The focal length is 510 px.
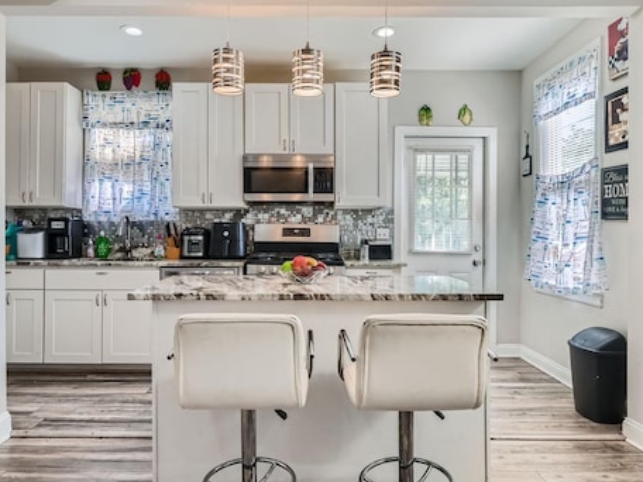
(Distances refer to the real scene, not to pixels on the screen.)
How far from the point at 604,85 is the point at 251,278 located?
269 cm

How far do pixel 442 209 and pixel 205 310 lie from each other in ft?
10.4

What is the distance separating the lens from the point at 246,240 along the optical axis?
4677 millimetres

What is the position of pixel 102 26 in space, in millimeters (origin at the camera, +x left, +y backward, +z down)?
(1585, -3570, -1553)

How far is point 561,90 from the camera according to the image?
13.1 feet

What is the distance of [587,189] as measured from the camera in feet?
11.8

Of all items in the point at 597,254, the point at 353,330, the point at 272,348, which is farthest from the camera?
the point at 597,254

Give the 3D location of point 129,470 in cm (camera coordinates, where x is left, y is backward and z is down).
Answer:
(95, -251, 112)

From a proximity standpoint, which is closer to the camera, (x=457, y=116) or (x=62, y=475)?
(x=62, y=475)

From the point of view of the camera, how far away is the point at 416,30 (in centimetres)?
377

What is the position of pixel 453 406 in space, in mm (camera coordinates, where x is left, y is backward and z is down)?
(-455, -1829, 574)

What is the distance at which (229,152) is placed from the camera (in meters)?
4.40

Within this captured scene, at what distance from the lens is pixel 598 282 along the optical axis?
11.4ft

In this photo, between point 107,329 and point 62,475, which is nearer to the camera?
point 62,475

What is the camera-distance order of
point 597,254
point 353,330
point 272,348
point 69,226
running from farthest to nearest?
1. point 69,226
2. point 597,254
3. point 353,330
4. point 272,348

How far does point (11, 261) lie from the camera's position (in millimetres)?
4078

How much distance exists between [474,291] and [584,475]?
44.5 inches

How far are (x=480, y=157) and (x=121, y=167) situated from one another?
333cm

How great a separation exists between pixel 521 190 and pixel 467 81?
3.72 feet

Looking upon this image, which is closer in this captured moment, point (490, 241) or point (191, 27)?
point (191, 27)

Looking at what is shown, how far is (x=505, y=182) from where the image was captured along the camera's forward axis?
4824 mm

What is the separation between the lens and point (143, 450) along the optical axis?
2.73m

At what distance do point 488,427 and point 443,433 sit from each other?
205 millimetres
